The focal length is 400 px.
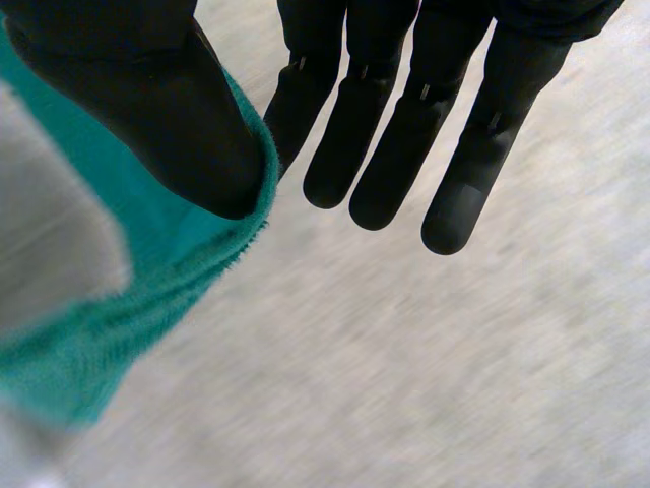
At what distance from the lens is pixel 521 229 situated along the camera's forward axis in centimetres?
51.7

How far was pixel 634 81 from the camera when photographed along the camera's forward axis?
557 mm

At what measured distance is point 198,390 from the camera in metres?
0.469

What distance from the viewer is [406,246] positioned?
1.661 feet

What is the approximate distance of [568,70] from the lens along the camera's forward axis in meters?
0.556

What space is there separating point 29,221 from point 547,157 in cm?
68.1

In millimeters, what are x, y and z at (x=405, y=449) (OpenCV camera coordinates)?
(99, 246, 469)

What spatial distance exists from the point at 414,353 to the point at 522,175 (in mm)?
274

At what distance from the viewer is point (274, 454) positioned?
0.460m

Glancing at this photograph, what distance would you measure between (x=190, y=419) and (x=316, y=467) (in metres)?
0.156

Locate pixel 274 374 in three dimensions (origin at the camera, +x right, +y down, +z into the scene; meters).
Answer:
(-0.055, 0.159, 0.475)

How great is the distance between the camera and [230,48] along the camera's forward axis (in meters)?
0.538

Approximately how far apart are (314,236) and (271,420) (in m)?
0.224

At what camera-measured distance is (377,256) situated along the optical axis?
1.648ft
